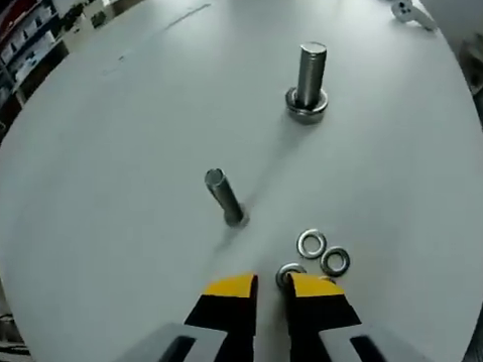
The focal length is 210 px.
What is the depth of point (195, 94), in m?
0.203
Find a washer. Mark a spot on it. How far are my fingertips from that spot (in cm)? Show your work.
Where the fingertips would meet: pixel (264, 262), depth: about 12.4 cm
Washer: pixel (312, 232), depth: about 13.6 cm
Forward = object depth - fingertip depth = 13.6 - 12.4 = 1.2 cm
Right of the fingertips: about 3.1 cm
Down from the fingertips: about -1.6 cm
Distance = sqrt(forward^2 + right^2 + down^2) = sqrt(1.2^2 + 3.1^2 + (-1.6)^2) = 3.7 cm
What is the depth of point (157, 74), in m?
0.232
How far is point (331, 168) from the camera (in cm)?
15.7
